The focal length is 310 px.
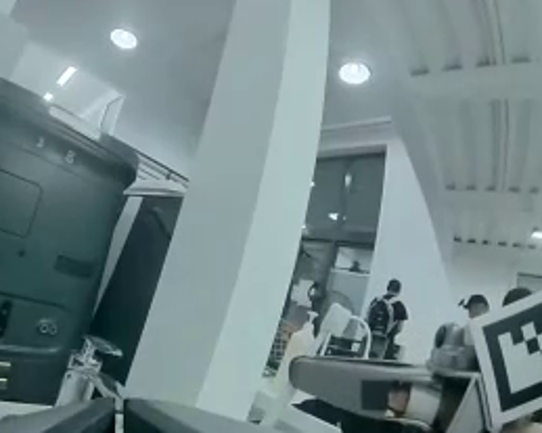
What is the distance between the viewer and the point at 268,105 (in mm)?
750

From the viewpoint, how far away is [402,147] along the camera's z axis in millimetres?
6111

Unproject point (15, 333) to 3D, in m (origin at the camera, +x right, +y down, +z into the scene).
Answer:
(-0.503, 0.245, 0.471)

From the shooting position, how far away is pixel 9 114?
0.46 metres

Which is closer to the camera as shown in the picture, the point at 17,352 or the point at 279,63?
the point at 17,352

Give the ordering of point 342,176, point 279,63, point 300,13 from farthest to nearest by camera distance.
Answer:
point 342,176 > point 300,13 > point 279,63

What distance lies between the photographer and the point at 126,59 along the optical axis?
15.153 feet

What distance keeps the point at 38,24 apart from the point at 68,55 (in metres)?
0.73

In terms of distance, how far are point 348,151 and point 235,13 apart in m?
5.58

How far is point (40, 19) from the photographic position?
11.596 feet

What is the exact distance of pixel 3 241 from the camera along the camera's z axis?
0.46m

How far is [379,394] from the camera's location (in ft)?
0.69

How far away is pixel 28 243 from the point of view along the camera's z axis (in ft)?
1.66

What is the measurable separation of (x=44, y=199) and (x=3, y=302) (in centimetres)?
24.1

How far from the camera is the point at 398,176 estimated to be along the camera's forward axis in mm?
5979

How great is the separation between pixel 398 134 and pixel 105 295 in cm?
626.7

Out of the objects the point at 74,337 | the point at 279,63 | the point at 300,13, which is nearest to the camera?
the point at 74,337

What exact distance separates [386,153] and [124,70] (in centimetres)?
481.2

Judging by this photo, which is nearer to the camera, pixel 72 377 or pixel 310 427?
pixel 72 377

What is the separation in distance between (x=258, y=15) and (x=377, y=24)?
4331mm

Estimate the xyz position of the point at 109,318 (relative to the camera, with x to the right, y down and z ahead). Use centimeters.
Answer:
(-49.5, 33.5, 89.1)

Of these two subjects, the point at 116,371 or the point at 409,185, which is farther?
the point at 409,185

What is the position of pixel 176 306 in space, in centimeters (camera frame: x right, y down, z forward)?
(-19.9, 20.3, 67.5)
